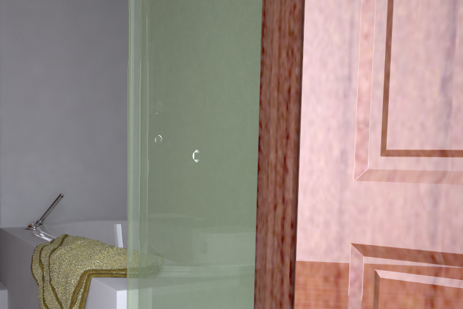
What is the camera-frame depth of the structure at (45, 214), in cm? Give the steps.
Edge pixels: (27, 229), (63, 194)
Physical size parallel to the image plane ≈ 28.6 cm
Size in pixels = √((63 - 27)² + (229 - 194)²) = 50 px
Focal length ≈ 560 px
Distance = focal length · physical size / size in pixels = 560 · 28.6 / 50 = 320.3 cm
